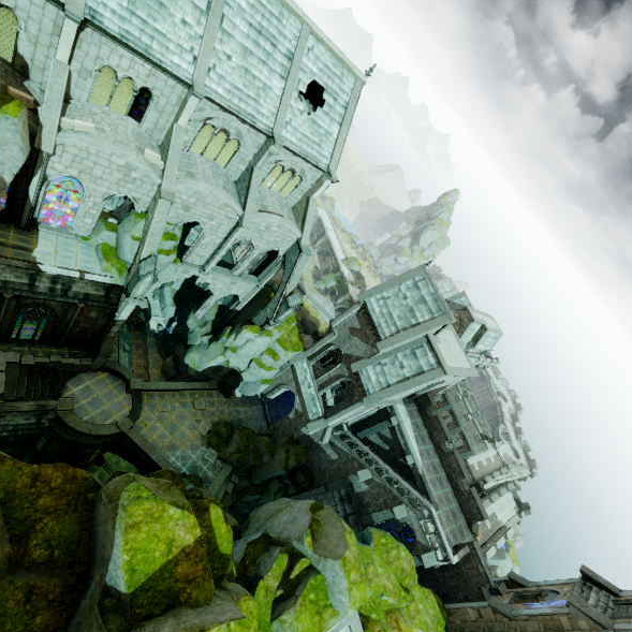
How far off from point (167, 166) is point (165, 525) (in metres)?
19.3

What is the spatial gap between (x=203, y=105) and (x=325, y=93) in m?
9.68

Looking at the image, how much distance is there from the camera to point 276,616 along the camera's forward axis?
46.5 feet

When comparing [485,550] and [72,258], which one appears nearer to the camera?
[72,258]

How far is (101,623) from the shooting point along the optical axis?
8311 mm

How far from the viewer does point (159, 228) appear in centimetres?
2158

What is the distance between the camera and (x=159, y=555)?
9450mm

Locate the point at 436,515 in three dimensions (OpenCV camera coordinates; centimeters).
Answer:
(855, 1415, 2432)

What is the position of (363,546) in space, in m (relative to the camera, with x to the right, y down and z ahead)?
(2.87, 13.90, 20.68)

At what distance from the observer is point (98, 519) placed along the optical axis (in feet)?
33.2

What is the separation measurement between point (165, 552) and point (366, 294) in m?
23.6

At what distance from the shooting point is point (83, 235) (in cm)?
2281

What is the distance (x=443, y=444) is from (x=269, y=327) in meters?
18.9

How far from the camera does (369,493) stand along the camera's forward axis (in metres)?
28.3

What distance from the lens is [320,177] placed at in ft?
94.2

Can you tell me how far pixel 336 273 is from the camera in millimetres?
66748

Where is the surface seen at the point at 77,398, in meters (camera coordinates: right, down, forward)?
(-17.96, 6.23, 25.98)

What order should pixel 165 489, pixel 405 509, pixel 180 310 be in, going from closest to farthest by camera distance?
pixel 165 489
pixel 405 509
pixel 180 310

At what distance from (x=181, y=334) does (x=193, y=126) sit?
24.5 m

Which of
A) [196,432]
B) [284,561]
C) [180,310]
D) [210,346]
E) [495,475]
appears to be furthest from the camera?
[495,475]

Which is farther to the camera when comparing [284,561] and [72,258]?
[72,258]

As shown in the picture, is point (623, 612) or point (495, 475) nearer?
point (623, 612)

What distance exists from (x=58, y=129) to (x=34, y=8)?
16.0 feet
